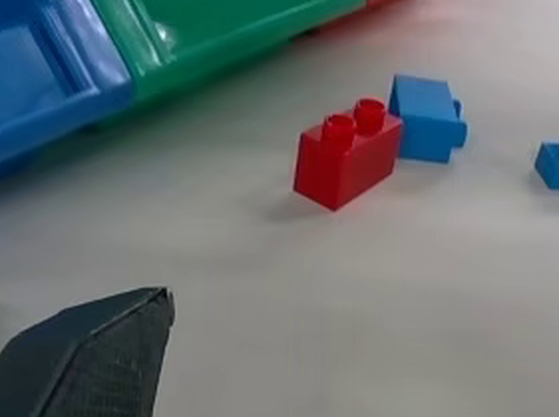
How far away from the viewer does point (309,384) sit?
176 mm
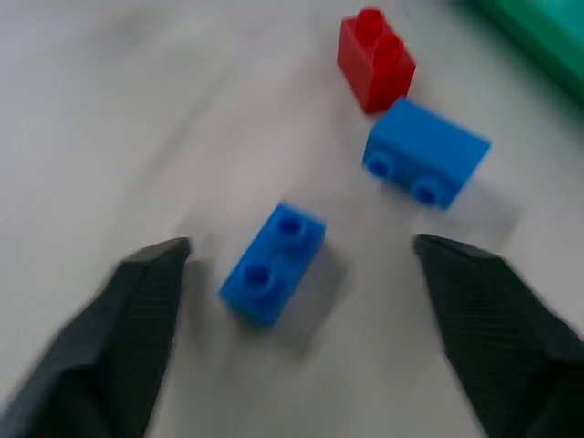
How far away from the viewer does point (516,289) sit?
66 mm
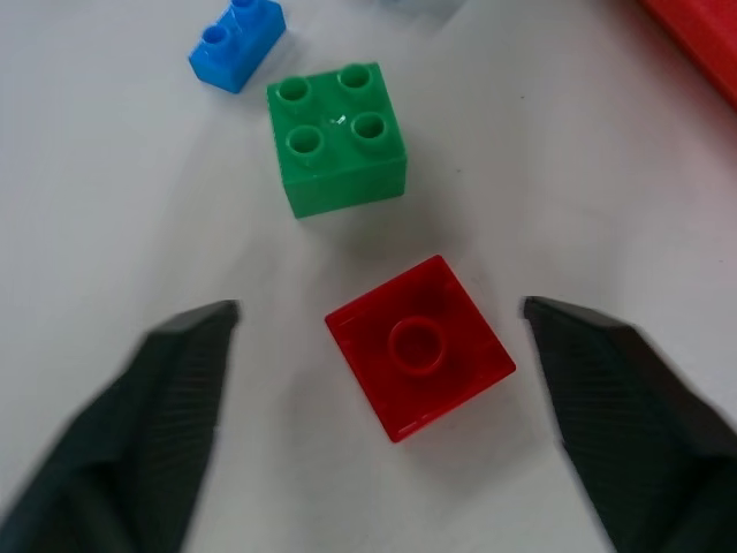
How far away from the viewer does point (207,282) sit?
128 mm
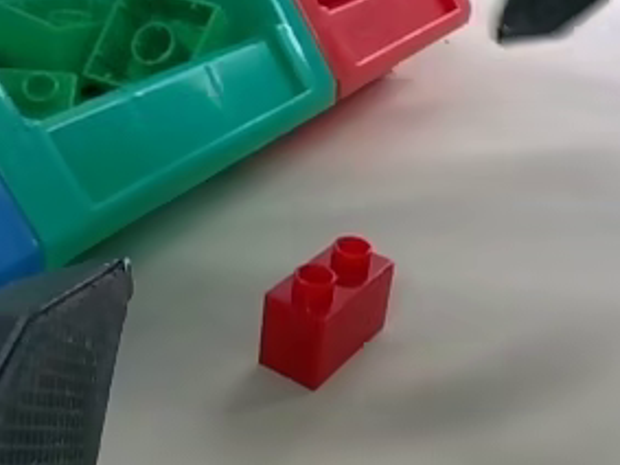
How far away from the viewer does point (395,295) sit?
238 mm
